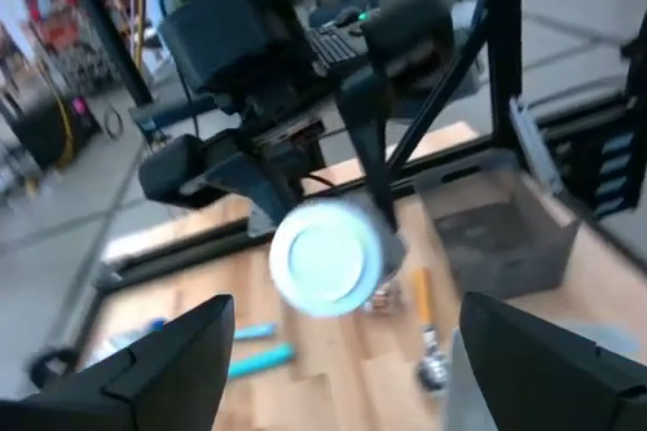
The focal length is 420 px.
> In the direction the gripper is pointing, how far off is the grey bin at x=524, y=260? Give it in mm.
307 millimetres forward.
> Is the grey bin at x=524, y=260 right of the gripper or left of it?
Looks like right.
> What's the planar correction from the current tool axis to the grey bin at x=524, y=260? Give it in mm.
You'd move 212 millimetres right and 117 millimetres down.
